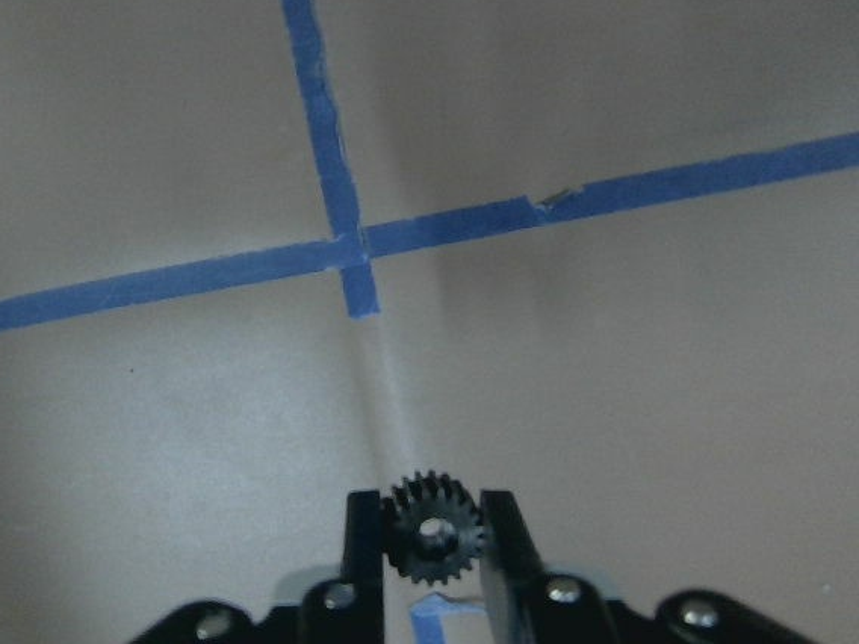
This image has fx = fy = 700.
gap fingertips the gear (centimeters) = 2
